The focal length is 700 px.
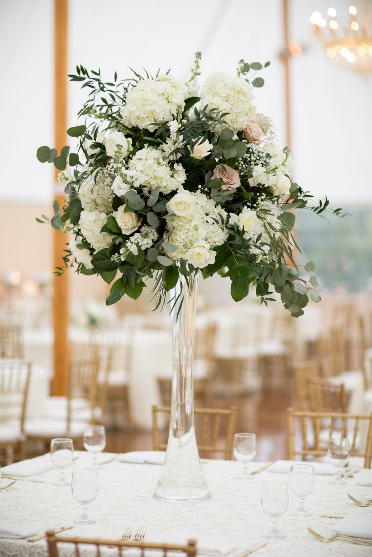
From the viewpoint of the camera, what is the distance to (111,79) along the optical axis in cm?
729

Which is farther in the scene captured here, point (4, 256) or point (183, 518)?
point (4, 256)

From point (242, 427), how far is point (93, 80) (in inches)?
193

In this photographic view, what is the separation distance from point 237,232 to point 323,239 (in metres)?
12.4

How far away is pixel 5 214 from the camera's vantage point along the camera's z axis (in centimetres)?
1313

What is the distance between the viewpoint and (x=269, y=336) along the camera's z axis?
978 cm

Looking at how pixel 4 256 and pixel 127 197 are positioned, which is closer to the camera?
pixel 127 197

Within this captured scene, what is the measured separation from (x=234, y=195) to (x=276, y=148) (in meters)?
0.21

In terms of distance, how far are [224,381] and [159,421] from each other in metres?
2.21

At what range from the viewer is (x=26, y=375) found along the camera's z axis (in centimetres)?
532

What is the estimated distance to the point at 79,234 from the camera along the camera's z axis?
222 centimetres

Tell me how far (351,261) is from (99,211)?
1226 centimetres

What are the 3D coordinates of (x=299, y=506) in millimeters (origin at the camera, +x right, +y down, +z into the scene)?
(353, 706, 2164)

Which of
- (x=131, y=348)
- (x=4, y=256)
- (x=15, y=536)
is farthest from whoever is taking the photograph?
(x=4, y=256)

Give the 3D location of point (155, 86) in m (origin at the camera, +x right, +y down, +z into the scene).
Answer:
(-0.09, -0.55, 2.00)

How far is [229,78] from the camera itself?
6.78 feet

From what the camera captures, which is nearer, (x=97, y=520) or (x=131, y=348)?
(x=97, y=520)

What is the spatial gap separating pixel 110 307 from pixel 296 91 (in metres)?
4.45

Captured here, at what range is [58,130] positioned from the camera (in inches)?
246

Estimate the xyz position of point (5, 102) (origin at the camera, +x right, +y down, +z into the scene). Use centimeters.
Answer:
(-209, -204, 812)

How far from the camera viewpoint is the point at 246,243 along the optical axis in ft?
6.72

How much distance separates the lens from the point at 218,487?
2.46 meters

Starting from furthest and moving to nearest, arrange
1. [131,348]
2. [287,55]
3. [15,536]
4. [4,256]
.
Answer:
[4,256], [287,55], [131,348], [15,536]
